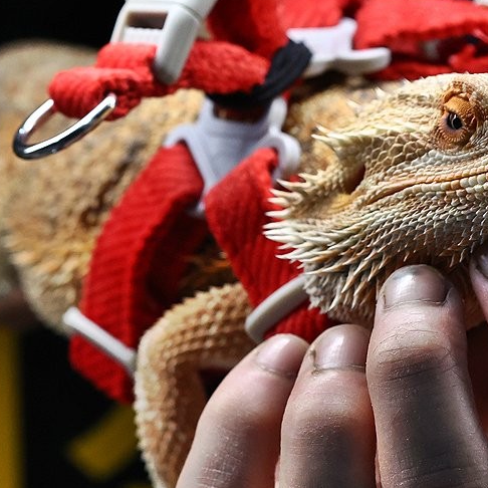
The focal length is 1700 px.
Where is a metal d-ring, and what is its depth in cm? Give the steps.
Position in the image: (62, 136)
Endpoints: (13, 147), (116, 104)
Span in the image = sqrt((116 - 13)**2 + (147 - 104)**2) = 112 px
Real span ~ 2.0 cm
Distance from the camera = focal length * real span / span in the image = 1700 * 2.0 / 112 = 30.4 cm
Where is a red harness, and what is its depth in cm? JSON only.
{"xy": [234, 69], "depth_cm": 33.4}
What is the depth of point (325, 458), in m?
0.31
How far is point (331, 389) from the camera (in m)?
0.31
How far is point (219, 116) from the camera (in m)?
0.36
